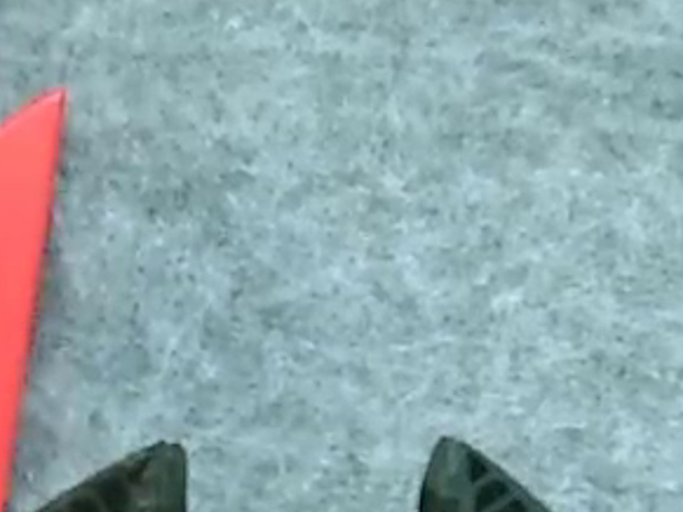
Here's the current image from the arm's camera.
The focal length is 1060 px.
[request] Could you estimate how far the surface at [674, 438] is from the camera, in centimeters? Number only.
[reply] 16.1
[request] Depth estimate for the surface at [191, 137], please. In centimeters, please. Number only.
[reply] 16.2
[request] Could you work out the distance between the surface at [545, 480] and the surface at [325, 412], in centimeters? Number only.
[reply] 3.4
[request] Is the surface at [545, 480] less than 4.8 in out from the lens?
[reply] no
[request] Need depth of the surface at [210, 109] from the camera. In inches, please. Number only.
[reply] 6.4
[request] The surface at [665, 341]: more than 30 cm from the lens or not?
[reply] no
